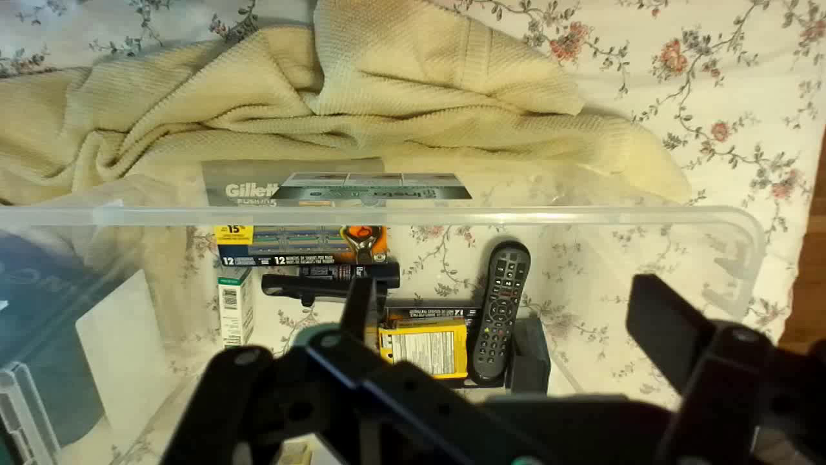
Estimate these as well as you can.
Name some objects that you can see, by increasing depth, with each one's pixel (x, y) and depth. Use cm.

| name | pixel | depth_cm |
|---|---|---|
| white card | [120, 340] | 44.5 |
| beige towel | [413, 85] | 46.1 |
| clear plastic bin | [146, 343] | 48.1 |
| Gillette razor box | [237, 245] | 56.2 |
| black remote control | [509, 263] | 56.8 |
| white green box | [235, 298] | 57.3 |
| yellow box | [437, 346] | 59.5 |
| Gillette razor box | [395, 310] | 61.1 |

